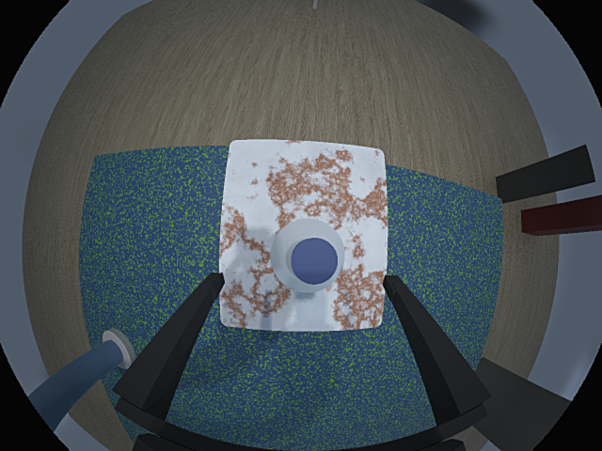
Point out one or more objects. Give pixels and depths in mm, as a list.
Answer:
- bottle (308, 256): 125 mm

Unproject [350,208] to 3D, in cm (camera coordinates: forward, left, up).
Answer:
(28.7, -7.2, 2.5)

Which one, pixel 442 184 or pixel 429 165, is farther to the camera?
pixel 429 165

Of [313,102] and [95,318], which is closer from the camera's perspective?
[95,318]

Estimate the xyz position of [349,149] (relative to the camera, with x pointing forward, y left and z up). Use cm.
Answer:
(29.4, -7.6, 11.9)

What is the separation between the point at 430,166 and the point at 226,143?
4.512 ft

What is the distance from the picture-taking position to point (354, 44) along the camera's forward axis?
124.7cm

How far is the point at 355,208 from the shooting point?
0.942ft

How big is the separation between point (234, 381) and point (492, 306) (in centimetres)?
56.9

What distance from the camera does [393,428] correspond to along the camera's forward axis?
0.839 feet

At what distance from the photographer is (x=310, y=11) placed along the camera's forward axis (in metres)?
1.282

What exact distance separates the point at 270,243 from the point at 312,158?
14.1 centimetres

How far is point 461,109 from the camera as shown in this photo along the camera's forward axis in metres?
1.259

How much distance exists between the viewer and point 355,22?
50.99 inches

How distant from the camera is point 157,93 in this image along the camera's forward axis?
1.118m

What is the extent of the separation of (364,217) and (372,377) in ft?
0.926

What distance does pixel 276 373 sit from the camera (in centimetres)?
26.1

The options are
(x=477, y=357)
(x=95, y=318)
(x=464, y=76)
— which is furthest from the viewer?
(x=464, y=76)
